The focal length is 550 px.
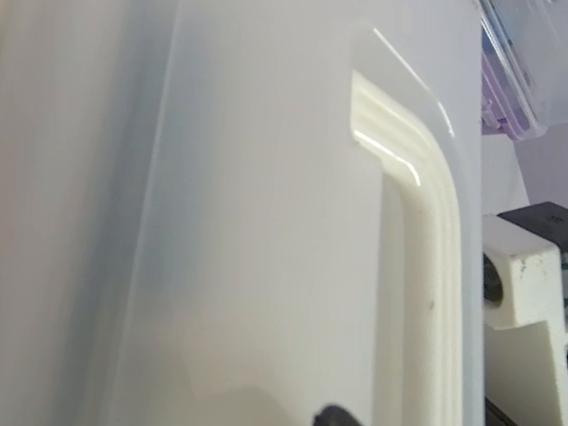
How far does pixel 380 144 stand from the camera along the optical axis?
17.7 centimetres

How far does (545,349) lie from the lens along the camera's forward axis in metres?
0.262

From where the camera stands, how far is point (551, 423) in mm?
272

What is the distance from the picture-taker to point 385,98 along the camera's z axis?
17.3 cm

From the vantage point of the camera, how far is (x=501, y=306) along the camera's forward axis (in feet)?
0.835

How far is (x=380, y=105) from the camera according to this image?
0.170 m
